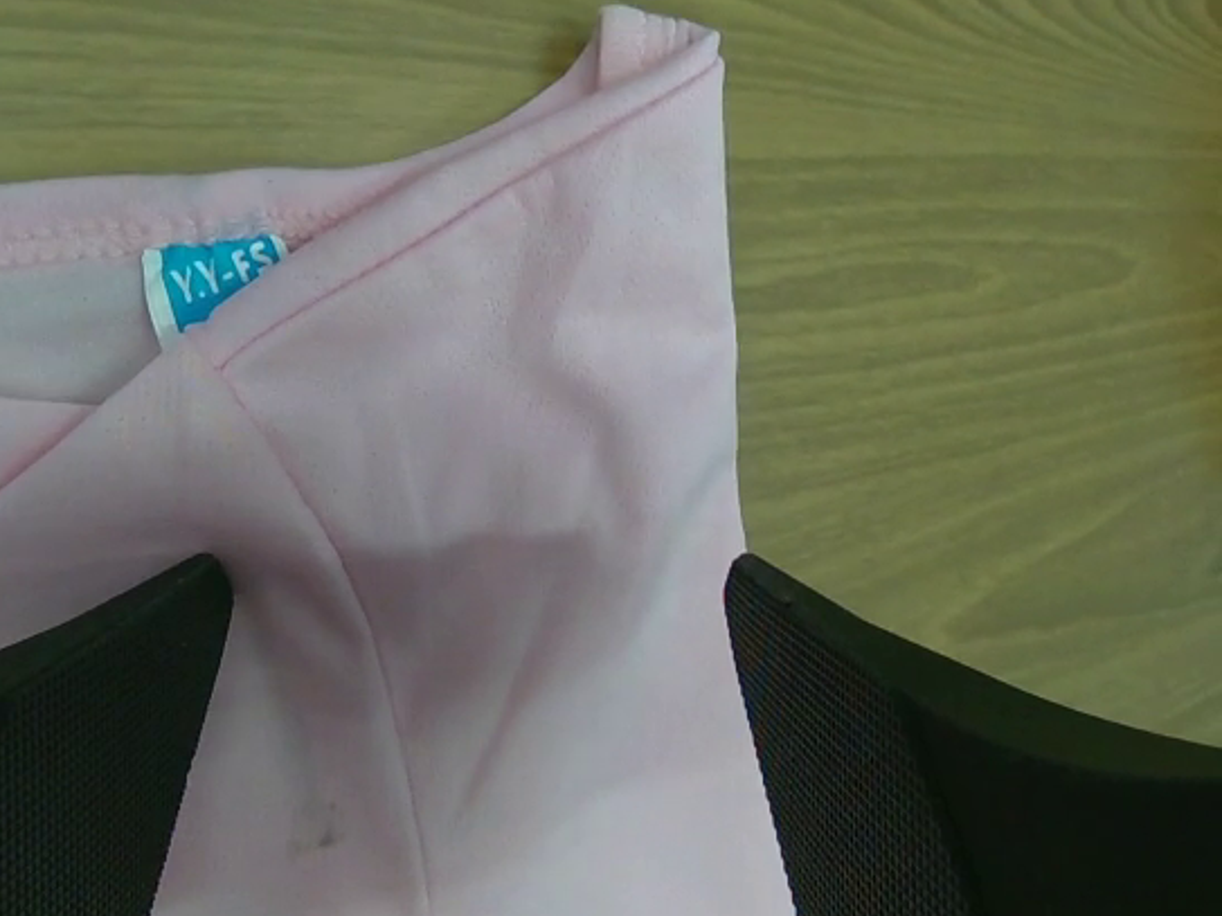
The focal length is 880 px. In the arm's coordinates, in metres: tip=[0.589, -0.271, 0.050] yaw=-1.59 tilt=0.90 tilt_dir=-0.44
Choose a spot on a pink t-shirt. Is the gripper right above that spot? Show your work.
Pink t-shirt: at (444, 439)
Spot straight below the gripper: (436, 557)
Error right in the image ≈ 0.002 m
Error up in the image ≈ 0.022 m
Image right, in the arm's axes = (cos(yaw), sin(yaw)) = (cos(-1.59), sin(-1.59)) = (-0.019, -1.000)
Image up, in the arm's axes = (-sin(yaw), cos(yaw)) = (1.000, -0.019)
Move = error right * image right + error up * image up = 0.002 * (-0.019, -1.000) + 0.022 * (1.000, -0.019) = (0.022, -0.002) m
Target = tip + move = (0.589, -0.271) + (0.022, -0.002) = (0.611, -0.273) m
Length of the move = sqrt(0.022^2 + (-0.002)^2) = 0.022 m
Lined up (within 0.02 m)? 0.022 >= 0.02, so no
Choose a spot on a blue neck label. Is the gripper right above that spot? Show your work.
Blue neck label: at (190, 280)
Spot straight below the gripper: (436, 557)
Error right in the image ≈ -0.041 m
Error up in the image ≈ 0.048 m
Image right, in the arm's axes = (cos(yaw), sin(yaw)) = (cos(-1.59), sin(-1.59)) = (-0.019, -1.000)
Image up, in the arm's axes = (-sin(yaw), cos(yaw)) = (1.000, -0.019)
Move = error right * image right + error up * image up = -0.041 * (-0.019, -1.000) + 0.048 * (1.000, -0.019) = (0.049, 0.040) m
Target = tip + move = (0.589, -0.271) + (0.049, 0.040) = (0.638, -0.231) m
Length of the move = sqrt(0.049^2 + 0.040^2) = 0.063 m
Lined up (within 0.02 m)? 0.063 >= 0.02, so no
